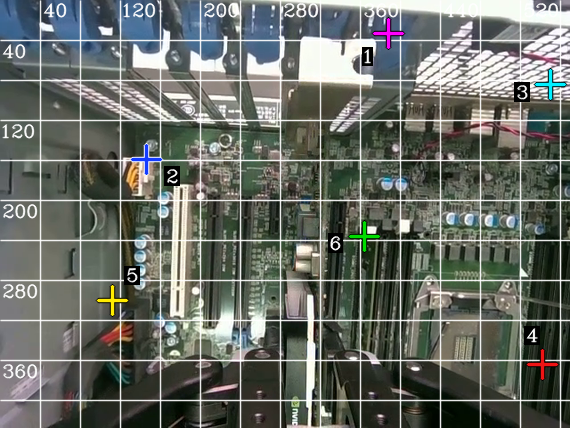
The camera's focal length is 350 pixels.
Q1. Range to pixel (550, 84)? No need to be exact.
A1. 17 cm

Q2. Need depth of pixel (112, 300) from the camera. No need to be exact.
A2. 22 cm

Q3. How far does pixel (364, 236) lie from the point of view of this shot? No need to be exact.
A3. 22 cm

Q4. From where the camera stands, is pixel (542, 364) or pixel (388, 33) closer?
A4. pixel (388, 33)

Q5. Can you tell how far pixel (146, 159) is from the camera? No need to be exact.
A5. 22 cm

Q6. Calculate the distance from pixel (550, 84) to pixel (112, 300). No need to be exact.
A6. 27 cm

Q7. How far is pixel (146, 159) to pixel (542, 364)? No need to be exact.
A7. 30 cm

